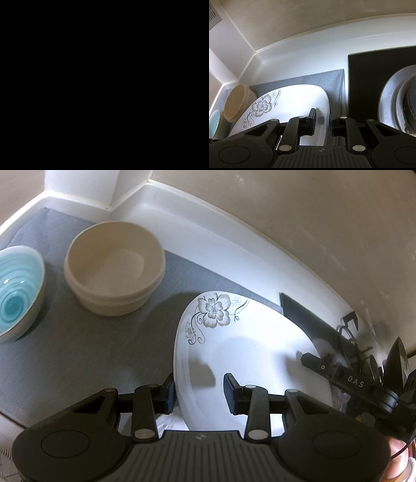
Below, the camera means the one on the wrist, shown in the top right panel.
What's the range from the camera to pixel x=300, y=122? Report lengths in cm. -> 9.7 cm
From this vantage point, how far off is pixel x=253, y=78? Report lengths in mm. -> 416 mm
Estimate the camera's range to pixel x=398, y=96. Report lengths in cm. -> 17.6 cm
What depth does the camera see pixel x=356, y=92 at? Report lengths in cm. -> 22.5 cm
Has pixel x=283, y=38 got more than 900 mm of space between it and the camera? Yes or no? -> No
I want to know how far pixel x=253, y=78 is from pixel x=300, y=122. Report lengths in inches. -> 15.0 in
